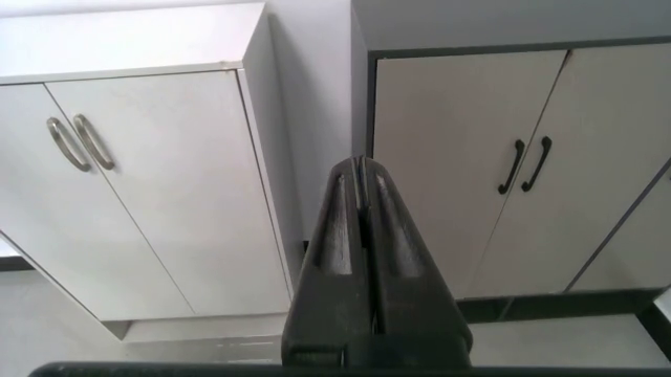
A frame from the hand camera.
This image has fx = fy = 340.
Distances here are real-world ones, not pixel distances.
The distance from the spot at pixel (372, 150) to the spot at pixel (598, 337) is 103.4 centimetres.
Of the two, the spot at pixel (598, 337) and the spot at pixel (507, 104), the farther is the spot at pixel (598, 337).
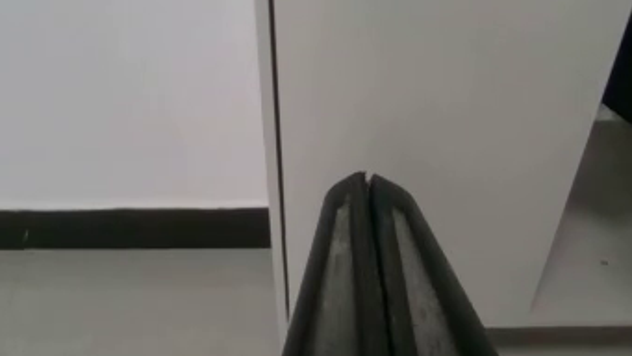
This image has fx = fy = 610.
The distance from the spot at pixel (353, 121) to the spot at pixel (595, 25) is 19.2 centimetres.
Of the two, the spot at pixel (353, 121) and the spot at pixel (110, 127), the farther is the spot at pixel (110, 127).
